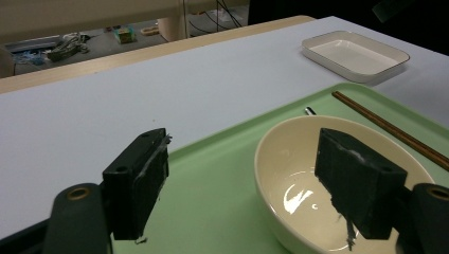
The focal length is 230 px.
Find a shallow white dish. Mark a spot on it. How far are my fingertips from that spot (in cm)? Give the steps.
Where the fingertips would meet: at (243, 142), depth: about 11.4 cm
Shallow white dish: at (362, 59), depth: about 43.8 cm
Ahead = object depth - fingertip depth = 43.8 - 11.4 = 32.4 cm
Right of the fingertips: about 25.6 cm
Down from the fingertips: about -13.7 cm
Distance = sqrt(ahead^2 + right^2 + down^2) = sqrt(32.4^2 + 25.6^2 + (-13.7)^2) = 43.5 cm
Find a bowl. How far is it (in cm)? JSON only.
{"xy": [306, 223], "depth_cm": 19.6}
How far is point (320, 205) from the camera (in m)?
0.207
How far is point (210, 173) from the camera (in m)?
0.235
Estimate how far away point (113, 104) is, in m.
0.314
